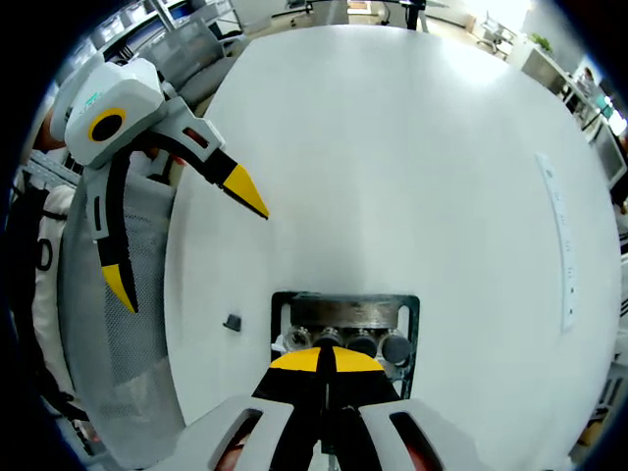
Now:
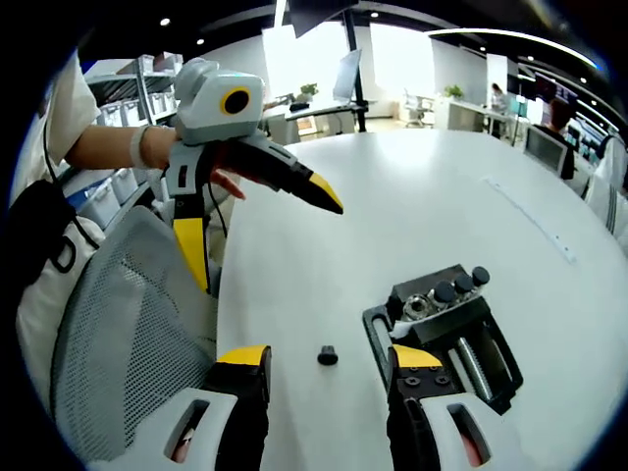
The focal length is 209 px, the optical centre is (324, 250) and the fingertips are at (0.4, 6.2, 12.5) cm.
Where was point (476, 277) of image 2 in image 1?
[385, 350]
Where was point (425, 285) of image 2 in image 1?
[325, 316]
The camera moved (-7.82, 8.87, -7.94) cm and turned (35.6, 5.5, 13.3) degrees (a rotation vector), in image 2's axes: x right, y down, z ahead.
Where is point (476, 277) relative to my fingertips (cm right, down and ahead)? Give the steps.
In image 1: (385, 350)
Lens distortion: noticeable, but triangulation still works here
With the camera's turn undone = (385, 350) rotated by (-35.6, -5.5, -13.3) degrees = (460, 575)
Shift in y = 575 − 277 = 298 px
Pixels from centre = 575 − 250 = 325 px
Depth = (focal length × move down − pixels from centre × move ahead) / shift = (209 × 8.87 − 325 × (-7.94)) / 298 = (1853.83 − (-2580.5)) / 298 = 4434.33 / 298 = 14.9 cm
Right of the camera ≈ 13.5 cm
Down from the camera ≈ 2.4 cm
From the fingertips = (right, down, depth) − fingertips = (13.5, 2.4, 14.9) − (0.4, 6.2, 12.5) = (13.1, -3.8, 2.4) cm
Between the fingers? no
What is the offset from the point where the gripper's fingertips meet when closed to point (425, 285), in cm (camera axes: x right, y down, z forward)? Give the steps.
In image 1: (325, 316)
Lens distortion: small
With the camera's turn undone = (325, 316) rotated by (-35.6, -5.5, -13.3) degrees = (345, 526)
Shift in y = 526 − 285 = 241 px
Pixels from centre = 526 − 250 = 276 px
Depth = (focal length × move down − pixels from centre × move ahead) / shift = (209 × 8.87 − 276 × (-7.94)) / 241 = (1853.83 − (-2191.44)) / 241 = 4045.27 / 241 = 16.8 cm
Right of the camera ≈ 8.9 cm
Down from the camera ≈ 3.1 cm
From the fingertips = (right, down, depth) − fingertips = (8.9, 3.1, 16.8) − (0.4, 6.2, 12.5) = (8.5, -3.1, 4.3) cm
Between the fingers? no
